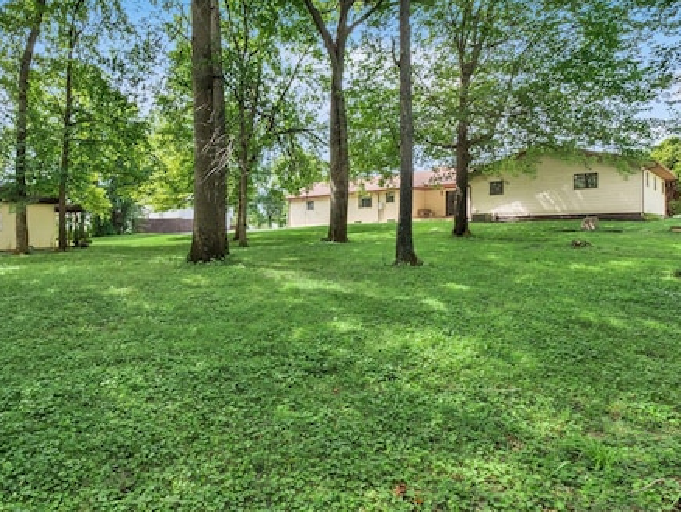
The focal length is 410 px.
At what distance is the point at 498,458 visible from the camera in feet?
8.11

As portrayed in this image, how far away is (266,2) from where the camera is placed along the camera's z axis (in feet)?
38.3

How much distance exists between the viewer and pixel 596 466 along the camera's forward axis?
245cm

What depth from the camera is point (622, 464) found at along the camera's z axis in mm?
2473

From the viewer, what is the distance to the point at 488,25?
1214 centimetres

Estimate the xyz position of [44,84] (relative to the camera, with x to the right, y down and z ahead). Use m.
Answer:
(-12.00, -6.92, 14.82)

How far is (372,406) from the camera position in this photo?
9.73 feet

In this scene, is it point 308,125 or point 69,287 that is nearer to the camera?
point 69,287

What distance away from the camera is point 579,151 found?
12910 mm

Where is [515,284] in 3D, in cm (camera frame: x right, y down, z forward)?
(262, 41, 676)

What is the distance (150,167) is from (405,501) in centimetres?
2142

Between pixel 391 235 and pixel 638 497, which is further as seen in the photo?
pixel 391 235

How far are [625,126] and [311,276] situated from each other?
9716mm

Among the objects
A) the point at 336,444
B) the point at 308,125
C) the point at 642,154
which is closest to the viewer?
the point at 336,444

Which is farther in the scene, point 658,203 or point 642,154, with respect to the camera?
point 658,203

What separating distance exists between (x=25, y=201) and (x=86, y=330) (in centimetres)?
1197

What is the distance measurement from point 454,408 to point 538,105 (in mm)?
11211

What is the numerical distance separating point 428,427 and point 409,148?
6.34m

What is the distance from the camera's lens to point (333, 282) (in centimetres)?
689

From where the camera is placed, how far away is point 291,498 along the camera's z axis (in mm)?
2048

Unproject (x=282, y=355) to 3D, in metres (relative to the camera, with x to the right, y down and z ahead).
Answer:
(-0.56, 0.90, 3.76)

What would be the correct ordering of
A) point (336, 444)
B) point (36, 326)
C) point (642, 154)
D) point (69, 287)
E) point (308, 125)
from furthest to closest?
point (308, 125) → point (642, 154) → point (69, 287) → point (36, 326) → point (336, 444)

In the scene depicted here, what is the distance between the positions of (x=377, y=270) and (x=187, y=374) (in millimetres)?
5138
